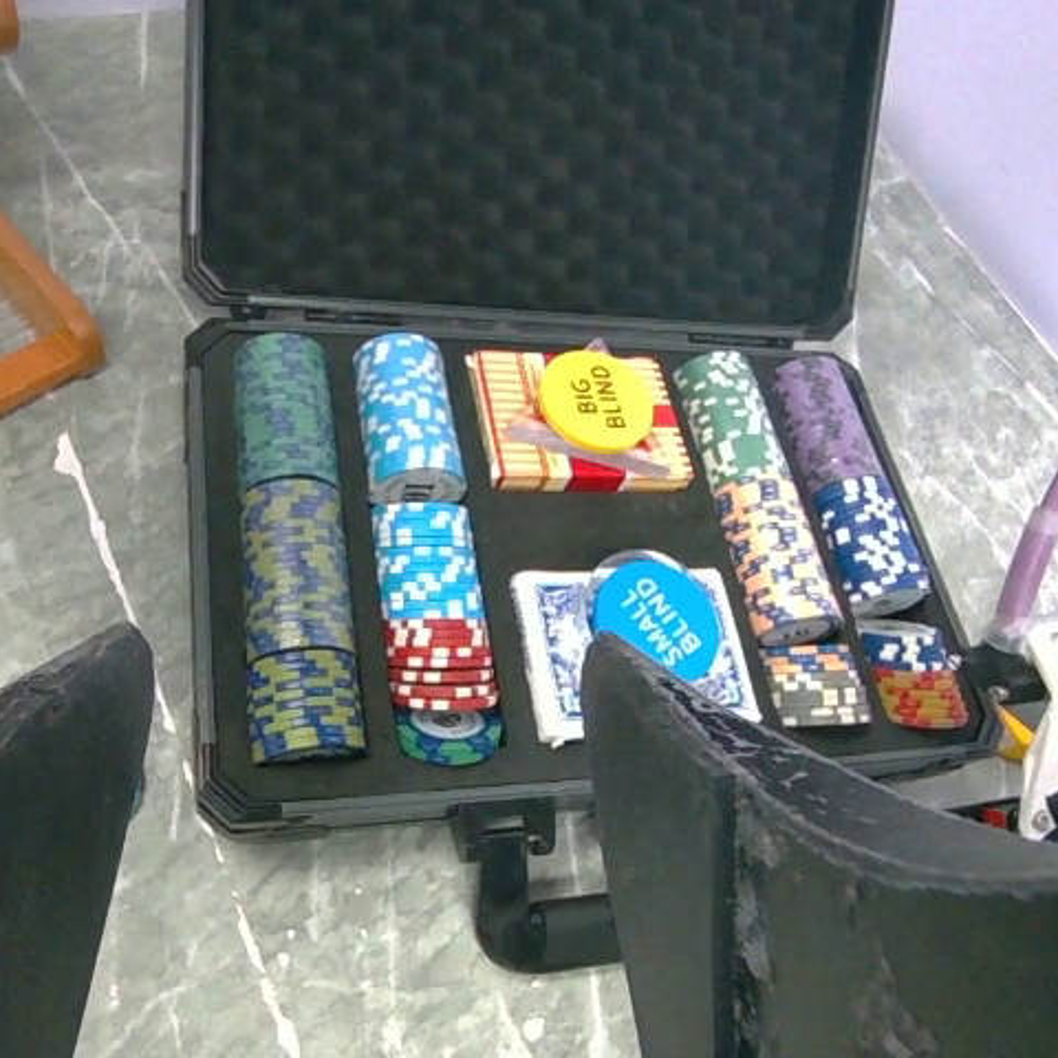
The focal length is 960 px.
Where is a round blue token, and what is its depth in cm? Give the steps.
Location: (655, 611)
Endpoints: (603, 581), (719, 644)
Span in pixels = √((719 - 603)² + (644 - 581)²) = 132 px
Physical span ≈ 5.0 cm
Depth = focal length · physical span / span in pixels = 960 · 5.0 / 132 = 36.4 cm
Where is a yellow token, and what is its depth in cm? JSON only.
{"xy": [589, 395], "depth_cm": 39.8}
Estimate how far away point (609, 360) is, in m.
0.410
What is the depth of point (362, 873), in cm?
36.1
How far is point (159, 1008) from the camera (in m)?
0.325
